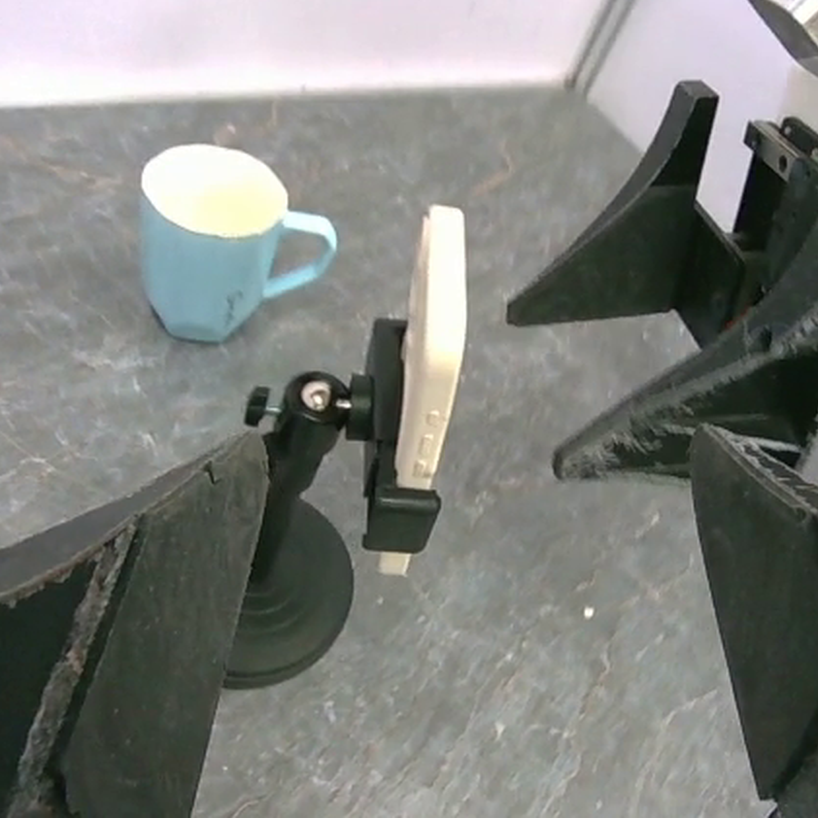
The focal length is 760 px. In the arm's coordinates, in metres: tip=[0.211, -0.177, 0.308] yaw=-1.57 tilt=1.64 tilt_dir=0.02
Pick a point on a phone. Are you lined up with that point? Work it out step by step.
Phone: at (434, 340)
Where the gripper would land, going straight down: (265, 816)
Gap right in the image ≈ 0.000 m
Gap up in the image ≈ 0.070 m
Image right, in the arm's axes = (cos(yaw), sin(yaw)) = (cos(-1.57), sin(-1.57)) = (0.001, -1.000)
Image up, in the arm's axes = (-sin(yaw), cos(yaw)) = (1.000, 0.001)
Move = gap right · image right + gap up · image up = 0.000 · (0.001, -1.000) + 0.070 · (1.000, 0.001) = (0.070, 0.000) m
Target = tip + move = (0.211, -0.177) + (0.070, 0.000) = (0.281, -0.177) m
Length of the move = √(0.070² + 0.000²) = 0.070 m
Lined up (within 0.02 m)? 0.070 ≥ 0.02, so no
